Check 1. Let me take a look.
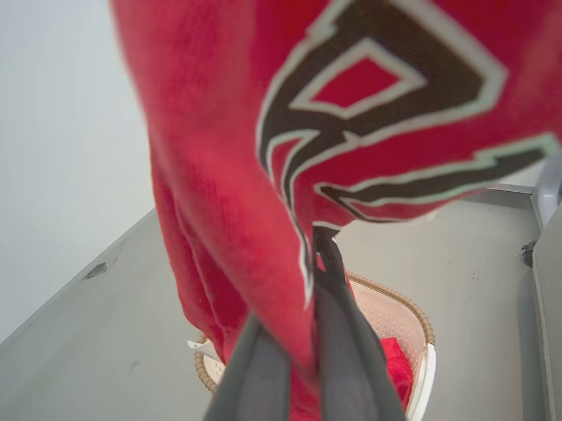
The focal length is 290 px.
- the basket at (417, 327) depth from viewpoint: 0.38 m
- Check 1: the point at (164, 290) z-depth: 0.70 m
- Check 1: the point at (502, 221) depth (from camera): 0.67 m
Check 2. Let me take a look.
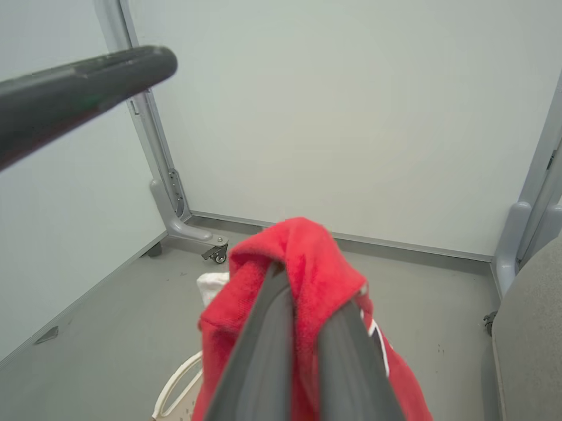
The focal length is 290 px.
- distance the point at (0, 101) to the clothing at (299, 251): 0.10 m
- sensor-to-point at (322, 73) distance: 0.64 m
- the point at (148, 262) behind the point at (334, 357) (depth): 0.88 m
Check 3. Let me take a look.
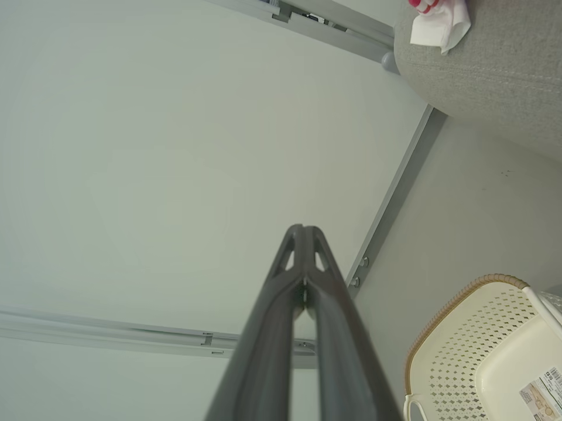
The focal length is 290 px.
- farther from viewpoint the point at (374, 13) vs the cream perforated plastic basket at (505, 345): the point at (374, 13)
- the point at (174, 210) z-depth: 0.81 m
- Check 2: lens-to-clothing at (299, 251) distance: 0.09 m
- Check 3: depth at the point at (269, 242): 0.88 m
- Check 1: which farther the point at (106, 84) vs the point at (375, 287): the point at (106, 84)
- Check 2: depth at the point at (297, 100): 0.69 m
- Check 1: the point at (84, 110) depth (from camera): 0.61 m
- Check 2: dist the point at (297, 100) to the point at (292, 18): 0.17 m
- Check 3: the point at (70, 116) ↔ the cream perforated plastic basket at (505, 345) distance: 1.01 m
